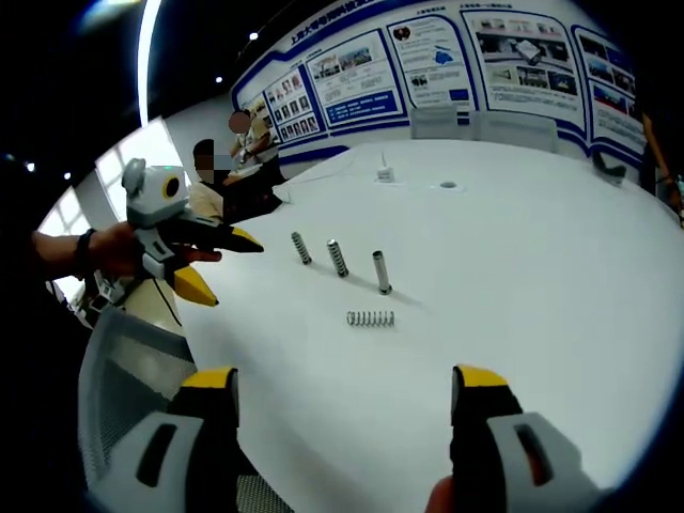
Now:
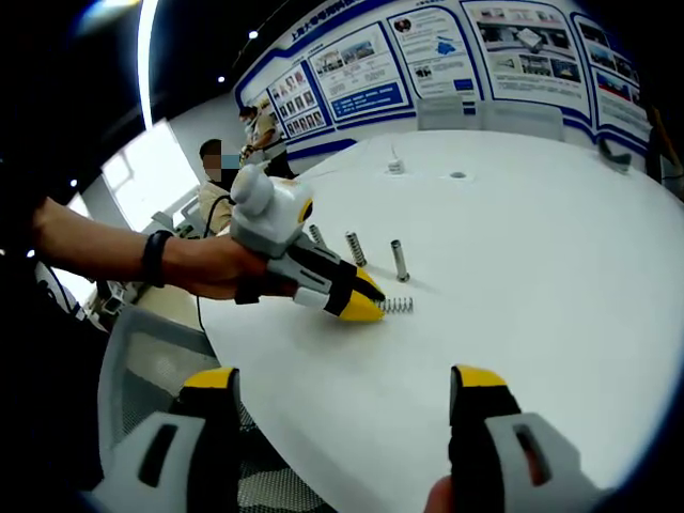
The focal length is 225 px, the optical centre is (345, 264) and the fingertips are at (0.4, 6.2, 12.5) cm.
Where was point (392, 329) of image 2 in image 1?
[372, 343]
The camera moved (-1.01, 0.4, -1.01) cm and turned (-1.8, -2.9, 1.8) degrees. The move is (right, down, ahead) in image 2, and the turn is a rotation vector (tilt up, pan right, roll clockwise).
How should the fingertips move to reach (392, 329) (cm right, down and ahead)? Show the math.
Same point in image 1: (372, 343)
Lens distortion: small
Without the rotation = (372, 343) rotated by (1.8, 2.9, -1.8) degrees = (386, 335)
Disparity in x = 386 − 392 = -6 px, too small to triangulate
Depth ≈ 23.3 cm
Right of the camera ≈ 5.1 cm
Down from the camera ≈ 7.1 cm
From the fingertips = (right, down, depth) − fingertips = (5.1, 7.1, 23.3) − (0.4, 6.2, 12.5) = (4.7, 0.9, 10.8) cm
Would closing now pinch that exact spot? no
